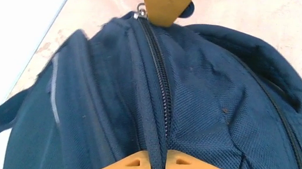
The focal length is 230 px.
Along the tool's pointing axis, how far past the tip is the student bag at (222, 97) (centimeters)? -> 3.3 centimeters.
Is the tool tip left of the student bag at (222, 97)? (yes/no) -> Yes.
